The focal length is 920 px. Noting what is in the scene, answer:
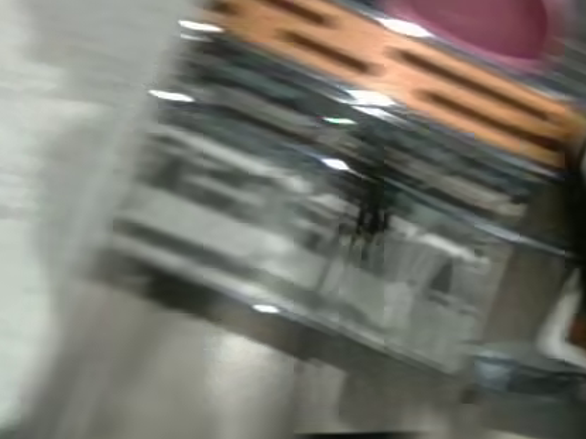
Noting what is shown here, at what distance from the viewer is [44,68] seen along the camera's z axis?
247mm

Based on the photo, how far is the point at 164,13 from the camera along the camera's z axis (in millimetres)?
253

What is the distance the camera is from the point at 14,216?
0.783 ft

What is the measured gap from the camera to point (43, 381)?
23.7 cm

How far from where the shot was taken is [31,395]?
0.236 metres

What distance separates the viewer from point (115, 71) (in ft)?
0.815

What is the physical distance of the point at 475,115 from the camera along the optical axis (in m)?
0.567

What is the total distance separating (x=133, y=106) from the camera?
247 millimetres

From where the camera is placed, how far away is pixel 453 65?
1.875ft

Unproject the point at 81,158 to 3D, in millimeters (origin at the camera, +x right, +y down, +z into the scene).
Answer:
(-54, -16, 243)
